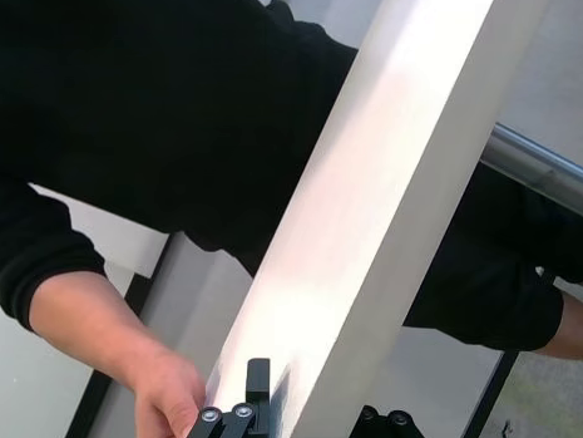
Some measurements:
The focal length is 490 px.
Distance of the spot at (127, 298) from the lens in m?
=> 1.27
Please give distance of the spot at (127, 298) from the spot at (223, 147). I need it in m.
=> 0.82
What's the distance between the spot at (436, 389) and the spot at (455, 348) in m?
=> 0.13
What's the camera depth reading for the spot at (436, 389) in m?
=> 1.40
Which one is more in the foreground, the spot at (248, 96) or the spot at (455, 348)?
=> spot at (248, 96)
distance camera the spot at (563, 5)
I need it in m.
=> 1.37
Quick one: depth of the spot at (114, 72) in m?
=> 0.53
